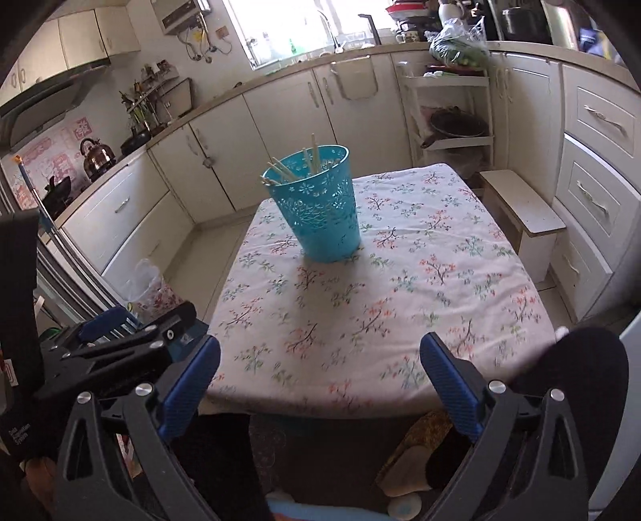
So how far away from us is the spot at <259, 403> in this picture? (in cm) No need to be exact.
Roughly 27 cm.
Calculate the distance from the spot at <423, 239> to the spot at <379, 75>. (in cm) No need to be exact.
Roughly 99 cm.
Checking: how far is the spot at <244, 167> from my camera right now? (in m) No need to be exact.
Roughly 1.29 m.
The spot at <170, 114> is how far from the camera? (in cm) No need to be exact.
Roughly 133 cm.
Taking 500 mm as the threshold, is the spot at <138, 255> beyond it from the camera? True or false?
True.
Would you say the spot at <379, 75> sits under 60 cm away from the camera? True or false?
False.
